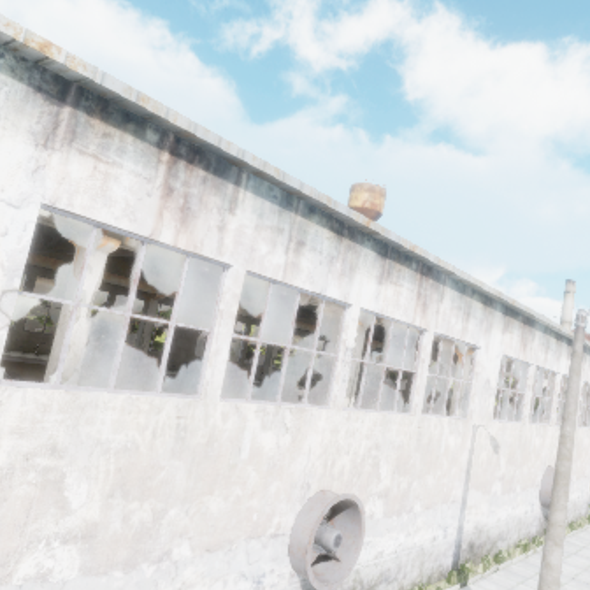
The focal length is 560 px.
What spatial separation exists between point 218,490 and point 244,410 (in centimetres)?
162

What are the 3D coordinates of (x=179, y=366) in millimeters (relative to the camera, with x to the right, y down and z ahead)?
(-6478, 4077, 32874)

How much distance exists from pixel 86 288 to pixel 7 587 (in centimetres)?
564

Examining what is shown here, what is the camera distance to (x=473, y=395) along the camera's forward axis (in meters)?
19.9

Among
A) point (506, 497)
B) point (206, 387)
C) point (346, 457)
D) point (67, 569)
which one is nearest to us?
point (67, 569)

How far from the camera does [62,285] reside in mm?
31946

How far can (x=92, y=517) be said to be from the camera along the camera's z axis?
366 inches

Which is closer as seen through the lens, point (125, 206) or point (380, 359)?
point (125, 206)

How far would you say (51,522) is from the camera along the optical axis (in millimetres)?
8811

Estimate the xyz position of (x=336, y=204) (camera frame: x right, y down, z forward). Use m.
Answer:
(0.97, -2.04, 12.62)

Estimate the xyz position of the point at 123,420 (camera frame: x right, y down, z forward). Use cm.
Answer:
(-280, 208, 958)

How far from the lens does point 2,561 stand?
833 centimetres

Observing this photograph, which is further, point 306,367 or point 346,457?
point 306,367

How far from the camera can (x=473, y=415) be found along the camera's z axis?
782 inches

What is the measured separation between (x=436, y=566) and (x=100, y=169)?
647 inches

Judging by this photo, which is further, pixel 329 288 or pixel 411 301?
pixel 411 301

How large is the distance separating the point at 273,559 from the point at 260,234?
7129mm

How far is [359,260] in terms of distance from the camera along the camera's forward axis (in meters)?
14.1

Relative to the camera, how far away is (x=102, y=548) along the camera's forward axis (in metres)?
9.47

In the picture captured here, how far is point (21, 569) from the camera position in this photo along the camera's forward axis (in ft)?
28.0

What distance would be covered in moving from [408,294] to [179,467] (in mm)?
8327

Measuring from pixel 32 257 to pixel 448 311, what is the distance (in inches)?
655

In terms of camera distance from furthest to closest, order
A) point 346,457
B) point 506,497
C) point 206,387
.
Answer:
point 506,497 > point 346,457 > point 206,387
